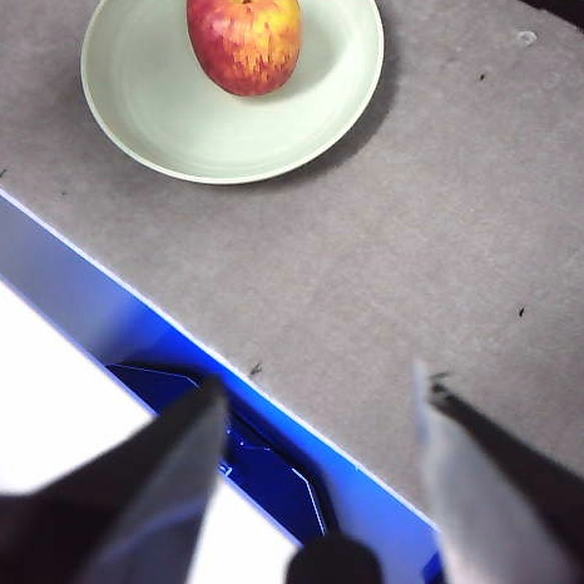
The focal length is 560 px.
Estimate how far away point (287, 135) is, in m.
0.38
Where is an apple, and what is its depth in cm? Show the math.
Position in the image: (246, 35)
Endpoints: (191, 39), (301, 39)
Size in the image = 301 − 191 = 110 px
Actual size ≈ 6.6 cm
Distance from the camera = focal length × actual size ÷ size in the image = 560 × 6.6 ÷ 110 = 33.6 cm
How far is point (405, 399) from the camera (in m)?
0.33
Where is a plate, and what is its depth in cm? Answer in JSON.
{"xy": [153, 102], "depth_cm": 38.5}
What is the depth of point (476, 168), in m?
0.37
